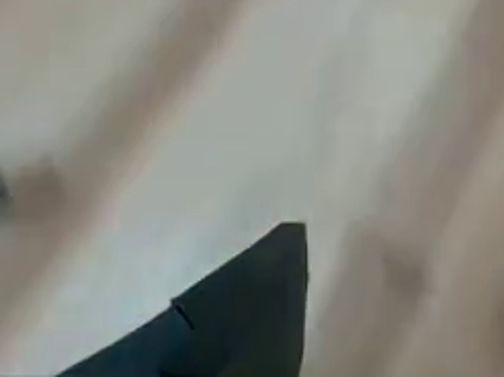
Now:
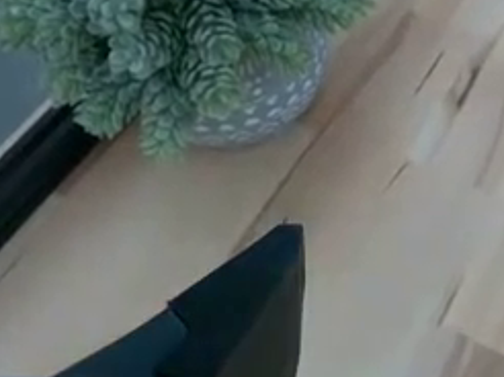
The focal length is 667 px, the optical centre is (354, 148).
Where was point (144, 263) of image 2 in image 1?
out of view
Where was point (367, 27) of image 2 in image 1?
out of view
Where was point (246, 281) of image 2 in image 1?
on the gripper
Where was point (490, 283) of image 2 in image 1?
out of view
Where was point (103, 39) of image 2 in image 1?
out of view
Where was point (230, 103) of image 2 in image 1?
out of view
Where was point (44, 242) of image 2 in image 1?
out of view
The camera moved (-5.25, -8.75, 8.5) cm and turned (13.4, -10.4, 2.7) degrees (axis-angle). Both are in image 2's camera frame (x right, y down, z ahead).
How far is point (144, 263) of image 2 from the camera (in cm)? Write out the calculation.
Match in image 1: out of view, so can't triangulate
Estimated depth ≈ 29.0 cm
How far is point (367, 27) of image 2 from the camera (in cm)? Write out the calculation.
Match in image 1: out of view, so can't triangulate
Estimated depth ≈ 35.9 cm
